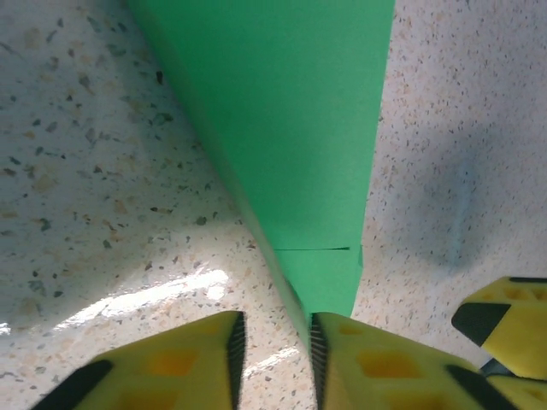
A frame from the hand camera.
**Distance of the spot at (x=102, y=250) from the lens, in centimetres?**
Around 10.1 centimeters.

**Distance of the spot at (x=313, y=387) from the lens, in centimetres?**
Around 17.5 centimeters.

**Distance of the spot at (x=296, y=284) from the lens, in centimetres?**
Around 13.0 centimeters.

